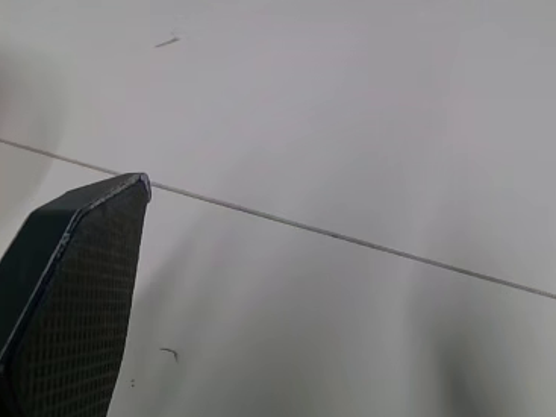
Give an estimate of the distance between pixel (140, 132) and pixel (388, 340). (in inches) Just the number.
5.3
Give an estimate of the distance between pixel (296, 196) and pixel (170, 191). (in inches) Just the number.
1.8
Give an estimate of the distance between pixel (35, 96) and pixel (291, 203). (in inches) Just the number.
5.2
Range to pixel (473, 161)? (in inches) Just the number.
9.4
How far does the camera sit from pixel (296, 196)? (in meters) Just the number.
0.222
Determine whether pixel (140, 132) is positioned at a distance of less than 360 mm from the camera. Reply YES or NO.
YES.
